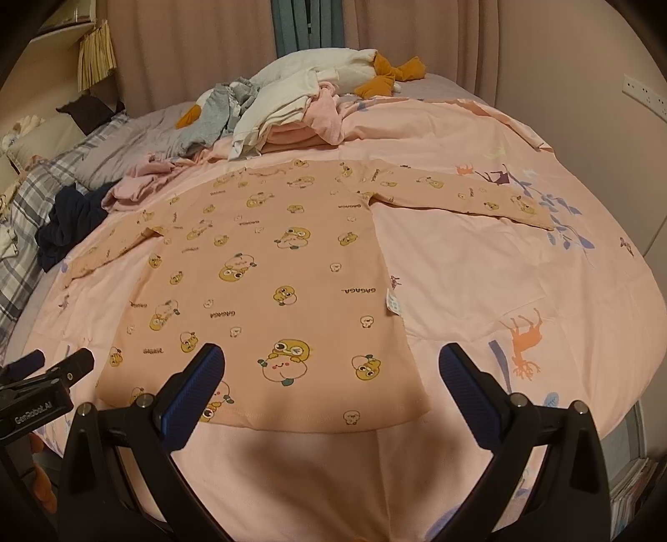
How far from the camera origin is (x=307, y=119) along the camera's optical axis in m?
0.469

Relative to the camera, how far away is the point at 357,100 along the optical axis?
0.569 m

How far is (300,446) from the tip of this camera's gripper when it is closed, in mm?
113

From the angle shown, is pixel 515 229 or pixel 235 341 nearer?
pixel 235 341

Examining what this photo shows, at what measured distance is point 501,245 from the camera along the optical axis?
0.302m

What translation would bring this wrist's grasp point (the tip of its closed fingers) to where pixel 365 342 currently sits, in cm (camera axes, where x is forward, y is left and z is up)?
(10.1, -2.7, -2.8)

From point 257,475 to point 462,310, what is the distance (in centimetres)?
25.0

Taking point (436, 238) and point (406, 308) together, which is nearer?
point (406, 308)

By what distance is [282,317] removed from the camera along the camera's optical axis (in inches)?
10.04

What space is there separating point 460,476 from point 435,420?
0.057 m

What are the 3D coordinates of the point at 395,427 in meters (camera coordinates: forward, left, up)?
(0.172, -0.048, -0.122)

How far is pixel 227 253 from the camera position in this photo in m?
0.329

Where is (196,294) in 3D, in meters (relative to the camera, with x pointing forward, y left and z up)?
(0.284, 0.171, -0.027)

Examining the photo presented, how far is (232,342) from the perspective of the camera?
0.779ft

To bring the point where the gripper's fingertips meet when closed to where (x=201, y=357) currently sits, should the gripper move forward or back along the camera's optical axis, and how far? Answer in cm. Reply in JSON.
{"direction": "back", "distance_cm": 3.8}

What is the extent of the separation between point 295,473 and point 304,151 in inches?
22.95

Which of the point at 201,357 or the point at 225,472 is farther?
the point at 225,472

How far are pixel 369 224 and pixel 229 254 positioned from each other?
195 millimetres

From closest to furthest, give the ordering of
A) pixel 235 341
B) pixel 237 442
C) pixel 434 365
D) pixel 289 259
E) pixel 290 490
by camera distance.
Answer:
pixel 290 490, pixel 237 442, pixel 434 365, pixel 235 341, pixel 289 259

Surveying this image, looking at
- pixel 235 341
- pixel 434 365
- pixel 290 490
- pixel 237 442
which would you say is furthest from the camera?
pixel 235 341

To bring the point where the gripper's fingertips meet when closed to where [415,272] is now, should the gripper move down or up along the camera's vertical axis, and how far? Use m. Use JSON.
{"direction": "up", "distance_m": 0.037}

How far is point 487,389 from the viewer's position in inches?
2.77

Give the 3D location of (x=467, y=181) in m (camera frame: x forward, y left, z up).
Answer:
(0.413, -0.248, 0.172)

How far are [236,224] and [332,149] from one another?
28.8cm

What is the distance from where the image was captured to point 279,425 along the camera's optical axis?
0.596 feet

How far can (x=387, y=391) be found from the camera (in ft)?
0.631

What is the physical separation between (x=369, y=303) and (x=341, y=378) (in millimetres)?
84
